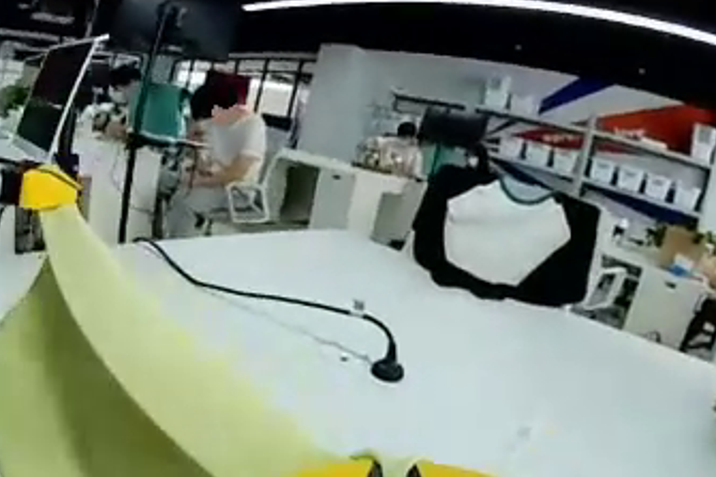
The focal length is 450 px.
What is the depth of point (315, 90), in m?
6.664
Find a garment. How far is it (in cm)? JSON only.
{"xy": [558, 257], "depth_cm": 101.9}
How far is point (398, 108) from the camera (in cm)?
598.2
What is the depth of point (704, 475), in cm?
38.6
